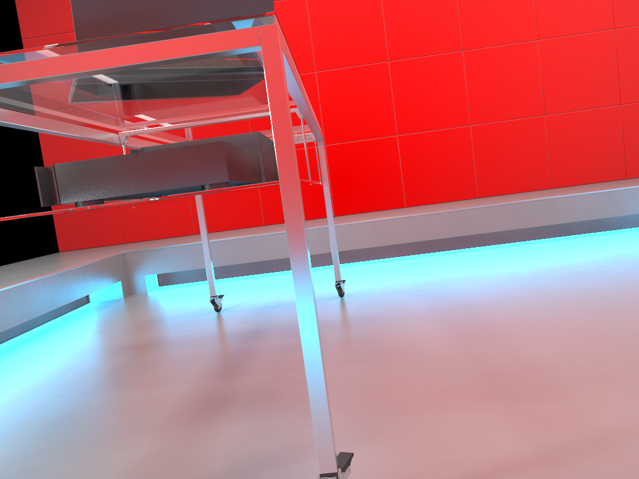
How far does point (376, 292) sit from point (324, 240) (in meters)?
0.83

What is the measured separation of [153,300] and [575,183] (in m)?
2.85

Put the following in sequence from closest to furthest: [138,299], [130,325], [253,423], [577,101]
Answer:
1. [253,423]
2. [130,325]
3. [138,299]
4. [577,101]

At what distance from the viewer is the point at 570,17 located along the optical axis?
3672 millimetres

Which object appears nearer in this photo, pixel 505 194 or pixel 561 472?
pixel 561 472

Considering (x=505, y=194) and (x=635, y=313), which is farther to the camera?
(x=505, y=194)

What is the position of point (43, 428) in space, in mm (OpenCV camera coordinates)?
(-634, 434, 1271)

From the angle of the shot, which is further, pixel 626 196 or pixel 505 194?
pixel 505 194

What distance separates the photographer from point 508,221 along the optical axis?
3028 mm

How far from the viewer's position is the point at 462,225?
9.98ft

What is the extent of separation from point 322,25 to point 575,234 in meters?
2.11

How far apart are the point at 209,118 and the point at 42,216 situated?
690mm

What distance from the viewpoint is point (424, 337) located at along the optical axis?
5.22 feet

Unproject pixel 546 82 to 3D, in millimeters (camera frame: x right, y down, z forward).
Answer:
(1525, -1055, 3720)

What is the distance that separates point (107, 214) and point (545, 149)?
3084 millimetres

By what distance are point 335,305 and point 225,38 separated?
155 cm

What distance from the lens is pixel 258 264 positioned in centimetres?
331

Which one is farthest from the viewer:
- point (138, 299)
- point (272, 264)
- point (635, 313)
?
point (272, 264)

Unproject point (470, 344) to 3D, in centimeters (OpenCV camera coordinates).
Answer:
(40, 28, 147)

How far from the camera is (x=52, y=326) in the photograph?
98.8 inches

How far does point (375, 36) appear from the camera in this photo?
12.3 feet

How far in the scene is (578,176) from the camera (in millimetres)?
3770

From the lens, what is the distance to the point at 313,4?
12.3 ft
